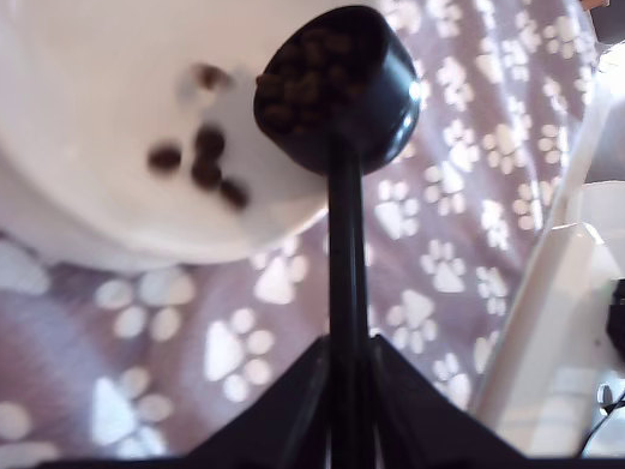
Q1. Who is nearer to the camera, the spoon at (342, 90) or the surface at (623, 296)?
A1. spoon at (342, 90)

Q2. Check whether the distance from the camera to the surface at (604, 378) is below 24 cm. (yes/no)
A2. no

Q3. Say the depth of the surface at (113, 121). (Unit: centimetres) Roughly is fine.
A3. 15

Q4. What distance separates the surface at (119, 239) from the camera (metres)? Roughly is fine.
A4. 0.13

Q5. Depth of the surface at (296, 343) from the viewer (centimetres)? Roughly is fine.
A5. 22

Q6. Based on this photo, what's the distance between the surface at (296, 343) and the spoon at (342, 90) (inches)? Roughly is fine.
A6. 5

